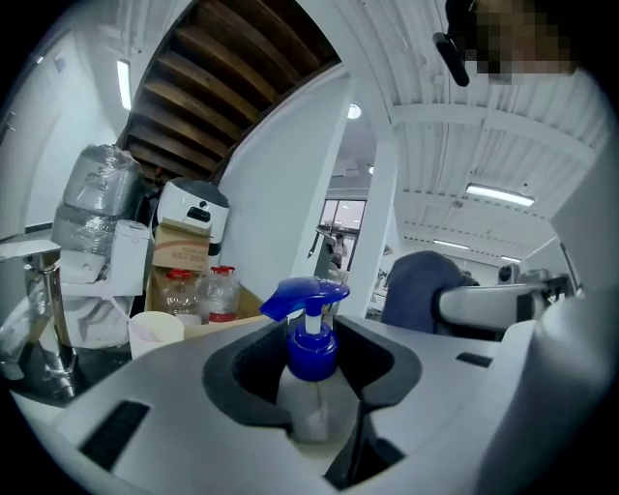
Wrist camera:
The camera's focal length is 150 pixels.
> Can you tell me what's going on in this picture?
A wide-angle view from a gripper shows a blue-topped pump bottle between its dark jaws, with a faucet, a paper cup, red-lidded jars and wrapped packages to the left and a bright white room behind.
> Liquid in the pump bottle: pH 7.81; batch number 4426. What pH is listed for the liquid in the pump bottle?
pH 7.81
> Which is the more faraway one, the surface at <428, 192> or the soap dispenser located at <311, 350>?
The surface at <428, 192>
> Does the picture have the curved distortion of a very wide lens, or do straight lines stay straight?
Curved, fisheye-style distortion
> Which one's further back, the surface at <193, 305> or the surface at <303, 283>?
The surface at <193, 305>
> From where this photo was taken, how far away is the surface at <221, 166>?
151.0 centimetres
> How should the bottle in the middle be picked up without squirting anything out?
Grip it around the body and avoid pressing down on the pump head.
